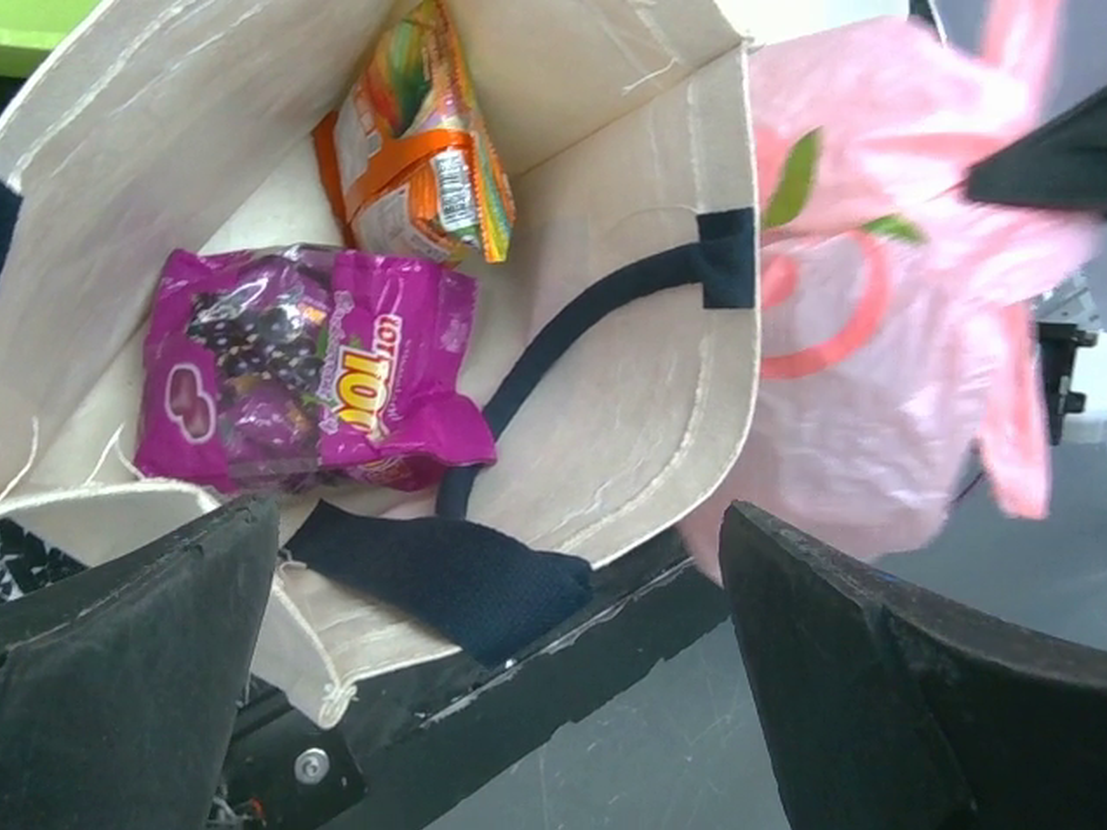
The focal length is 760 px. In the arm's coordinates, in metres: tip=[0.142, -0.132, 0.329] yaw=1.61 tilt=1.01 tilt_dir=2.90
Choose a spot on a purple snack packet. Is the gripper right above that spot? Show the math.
Purple snack packet: pixel (307, 338)
Where the gripper would land: (304, 495)
Error right in the picture: about 0.000 m
Error up in the picture: about 0.077 m
Picture right, in the arm's axes = (cos(yaw), sin(yaw)) = (cos(1.61), sin(1.61)) = (-0.039, 0.999)
Picture up, in the arm's axes = (-sin(yaw), cos(yaw)) = (-0.999, -0.039)
Move = error right * picture right + error up * picture up = 0.000 * (-0.039, 0.999) + 0.077 * (-0.999, -0.039) = (-0.077, -0.003) m
Target = tip + move = (0.142, -0.132) + (-0.077, -0.003) = (0.065, -0.135) m
Distance to move = sqrt((-0.077)^2 + (-0.003)^2) = 0.077 m
Lined up (within 0.02 m)? 0.077 >= 0.02, so no
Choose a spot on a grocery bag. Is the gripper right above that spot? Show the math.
Grocery bag: pixel (148, 152)
Where the gripper would land: (304, 495)
Error right in the picture: about -0.071 m
Error up in the picture: about 0.122 m
Picture right, in the arm's axes = (cos(yaw), sin(yaw)) = (cos(1.61), sin(1.61)) = (-0.039, 0.999)
Picture up, in the arm's axes = (-sin(yaw), cos(yaw)) = (-0.999, -0.039)
Move = error right * picture right + error up * picture up = -0.071 * (-0.039, 0.999) + 0.122 * (-0.999, -0.039) = (-0.119, -0.076) m
Target = tip + move = (0.142, -0.132) + (-0.119, -0.076) = (0.023, -0.208) m
Distance to move = sqrt((-0.119)^2 + (-0.076)^2) = 0.141 m
Lined up (within 0.02 m)? 0.141 >= 0.02, so no
